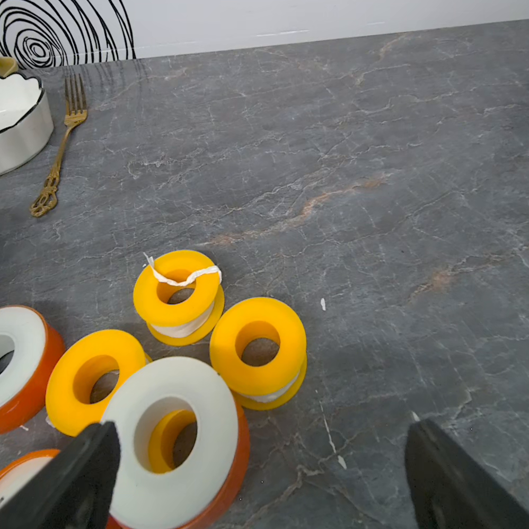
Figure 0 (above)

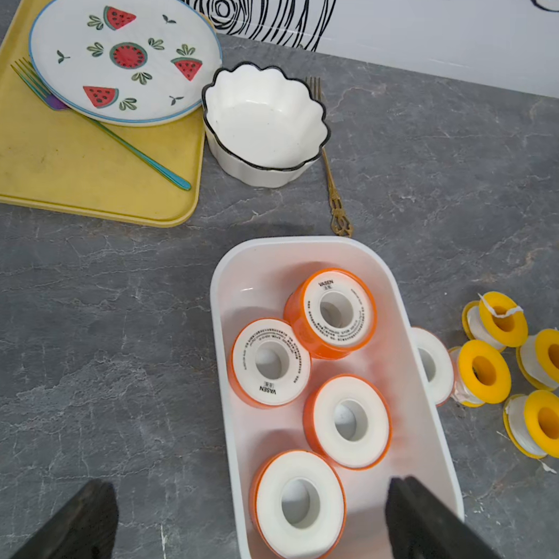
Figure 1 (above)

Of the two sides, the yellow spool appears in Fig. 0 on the left.
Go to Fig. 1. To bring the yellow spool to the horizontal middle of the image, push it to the left.
